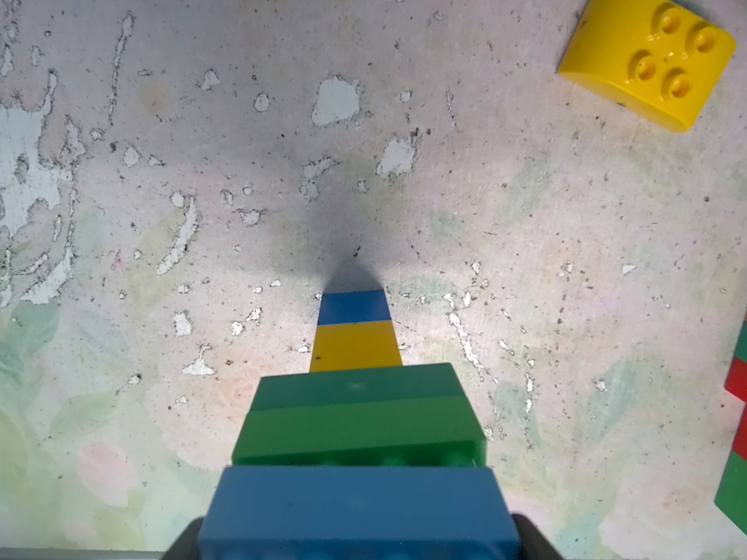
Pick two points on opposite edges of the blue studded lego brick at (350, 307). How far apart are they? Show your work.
True size ≈ 3.1 cm
Endpoints: (320, 310), (388, 305)
Size in pixels = sqrt((388 - 320)^2 + (310 - 305)^2) = 68 px
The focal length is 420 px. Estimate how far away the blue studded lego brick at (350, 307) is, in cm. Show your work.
Depth = focal length * true size / size in pixels = 420 * 3.1 / 68 = 19.1 cm
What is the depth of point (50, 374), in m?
0.221
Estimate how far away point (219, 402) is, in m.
0.228
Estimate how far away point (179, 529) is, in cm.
25.4
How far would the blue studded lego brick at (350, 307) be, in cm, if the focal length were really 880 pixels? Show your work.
Depth = focal length * true size / size in pixels = 880 * 3.1 / 68 = 40.1 cm
